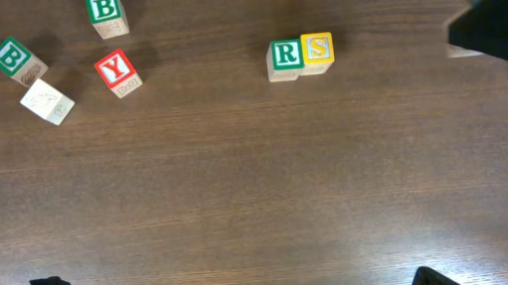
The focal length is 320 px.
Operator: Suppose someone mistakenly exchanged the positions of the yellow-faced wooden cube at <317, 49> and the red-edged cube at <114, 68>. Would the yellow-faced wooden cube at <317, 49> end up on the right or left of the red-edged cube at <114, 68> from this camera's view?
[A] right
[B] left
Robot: [B]
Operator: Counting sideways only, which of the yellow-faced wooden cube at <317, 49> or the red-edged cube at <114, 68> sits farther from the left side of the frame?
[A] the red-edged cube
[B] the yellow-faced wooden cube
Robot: [B]
